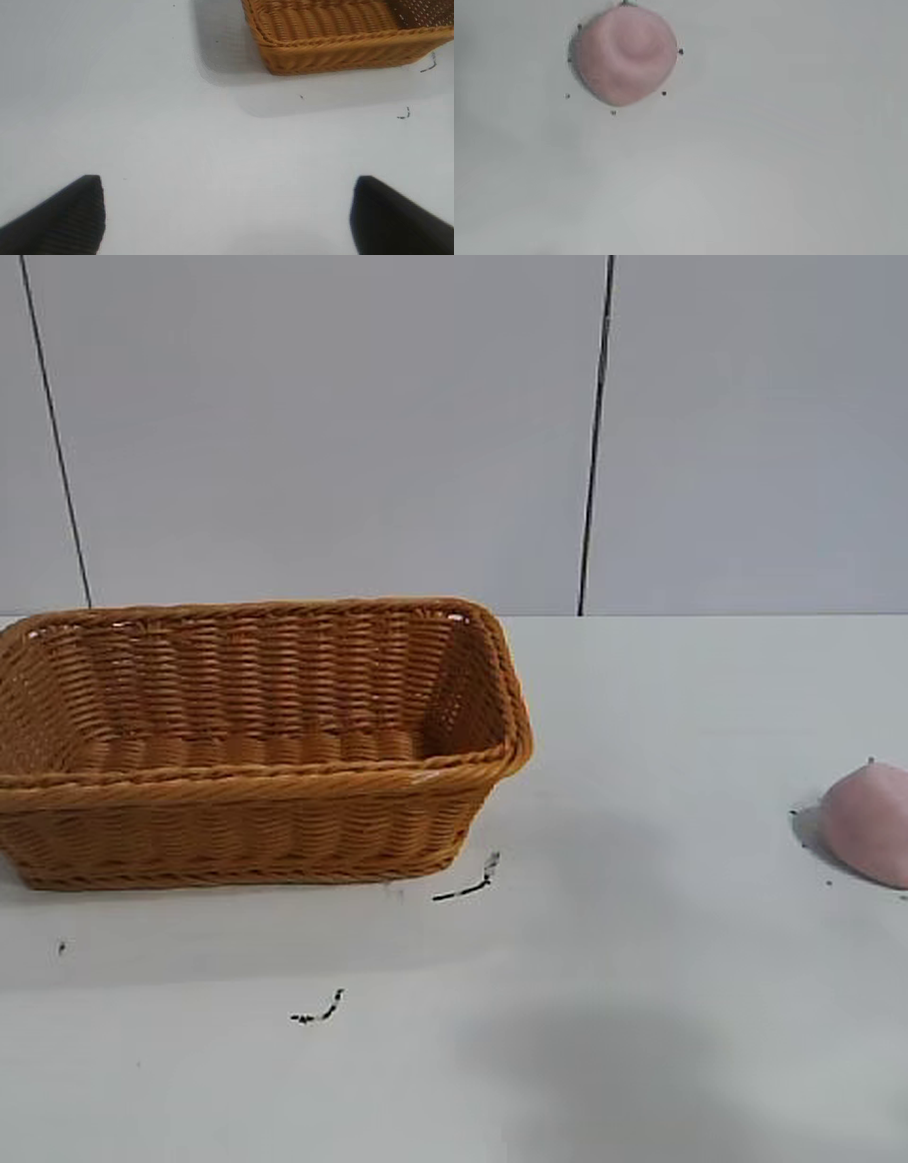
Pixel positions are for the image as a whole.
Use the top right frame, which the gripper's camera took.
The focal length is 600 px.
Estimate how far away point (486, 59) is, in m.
0.353
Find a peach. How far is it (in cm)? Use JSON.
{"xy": [624, 53], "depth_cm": 31.5}
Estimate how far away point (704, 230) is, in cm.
33.2
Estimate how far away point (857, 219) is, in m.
0.328
